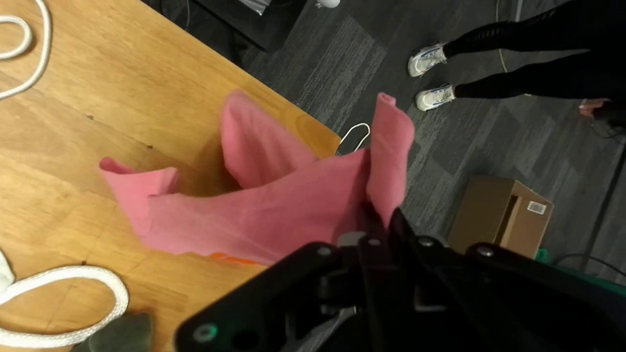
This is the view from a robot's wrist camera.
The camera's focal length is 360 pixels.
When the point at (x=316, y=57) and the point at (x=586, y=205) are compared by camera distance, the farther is the point at (x=586, y=205).
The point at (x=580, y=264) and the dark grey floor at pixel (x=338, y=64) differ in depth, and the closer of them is the dark grey floor at pixel (x=338, y=64).
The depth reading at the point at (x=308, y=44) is 1.40 metres.
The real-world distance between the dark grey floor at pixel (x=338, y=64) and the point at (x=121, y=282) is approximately 1.23 metres.
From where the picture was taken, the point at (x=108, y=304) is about 0.44 metres away.
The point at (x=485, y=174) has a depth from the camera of 1.97 metres.
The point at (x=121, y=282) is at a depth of 0.44 metres.
